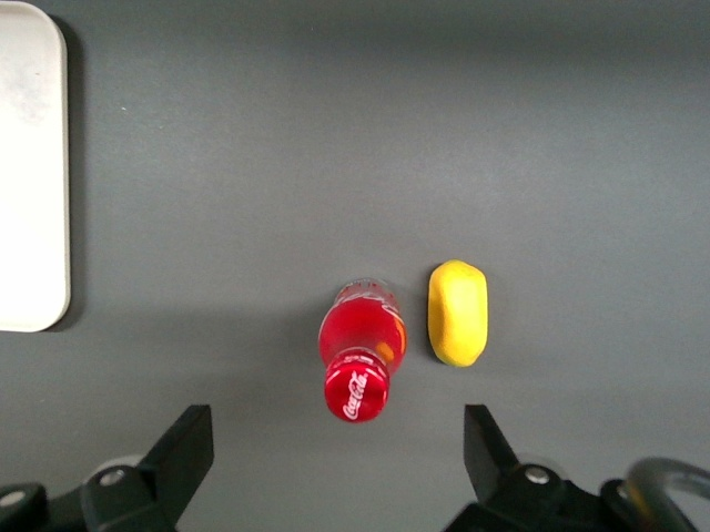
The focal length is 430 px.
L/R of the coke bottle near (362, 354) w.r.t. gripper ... right
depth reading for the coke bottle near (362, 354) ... 18.7 centimetres
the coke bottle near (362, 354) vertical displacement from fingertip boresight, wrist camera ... up by 1.1 centimetres
